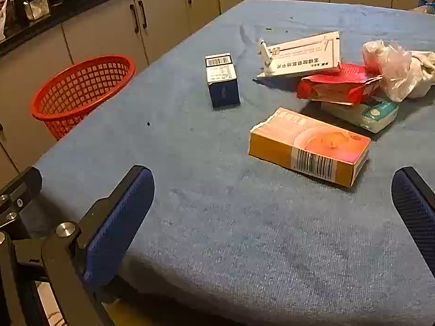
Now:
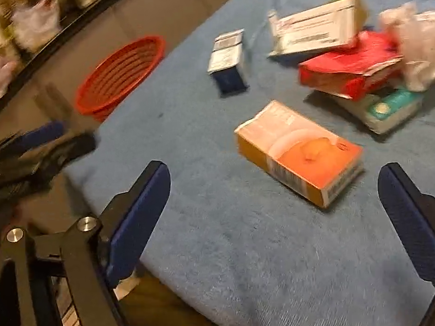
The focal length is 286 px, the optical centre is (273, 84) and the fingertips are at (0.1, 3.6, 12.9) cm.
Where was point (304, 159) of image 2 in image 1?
[327, 147]
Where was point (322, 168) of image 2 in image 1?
[345, 153]
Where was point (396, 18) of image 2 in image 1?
[377, 48]
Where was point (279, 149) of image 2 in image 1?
[302, 141]
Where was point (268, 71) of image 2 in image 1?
[255, 91]
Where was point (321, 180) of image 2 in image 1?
[349, 160]
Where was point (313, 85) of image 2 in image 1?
[311, 97]
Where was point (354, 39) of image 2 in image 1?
[339, 64]
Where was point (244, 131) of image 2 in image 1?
[260, 131]
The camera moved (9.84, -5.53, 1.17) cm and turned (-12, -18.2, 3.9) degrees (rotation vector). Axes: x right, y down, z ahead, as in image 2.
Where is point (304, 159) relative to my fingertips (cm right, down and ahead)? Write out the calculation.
In image 1: (327, 147)
Lens distortion: small
Corrected for the turn = (327, 147) rotated by (12, 18.2, -3.9) degrees = (431, 82)
Shift in x = 431 - 304 = 127 px
Pixels from centre = 431 - 273 = 158 px
Depth = (focal length × move right - pixels from centre × move ahead) / shift = (286 × 9.84 - 158 × 1.17) / 127 = (2814.24 - 184.86) / 127 = 2629.38 / 127 = 20.7 cm
Right of the camera = (x - centre x) × depth / focal length = (304 - 273) × 20.7 / 286 = 2.2 cm
Down from the camera = (y - centre y) × depth / focal length = (159 - 84) × 20.7 / 286 = 5.4 cm
Offset = (right, down, depth) - fingertips = (2.2, 5.4, 20.7) - (0.1, 3.6, 12.9) = (2.1, 1.8, 7.8) cm
Between the fingers? no
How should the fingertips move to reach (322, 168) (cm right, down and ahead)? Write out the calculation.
In image 1: (345, 153)
Lens distortion: small
Corrected for the turn = (345, 153) rotated by (12, 18.2, -3.9) degrees = (454, 88)
Shift in x = 454 - 322 = 132 px
Pixels from centre = 454 - 273 = 181 px
Depth = (focal length × move right - pixels from centre × move ahead) / shift = (286 × 9.84 - 181 × 1.17) / 132 = (2814.24 - 211.77) / 132 = 2602.47 / 132 = 19.7 cm
Right of the camera ≈ 3.5 cm
Down from the camera ≈ 6.0 cm
Offset = (right, down, depth) - fingertips = (3.5, 6.0, 19.7) - (0.1, 3.6, 12.9) = (3.4, 2.4, 6.8) cm
Between the fingers? no
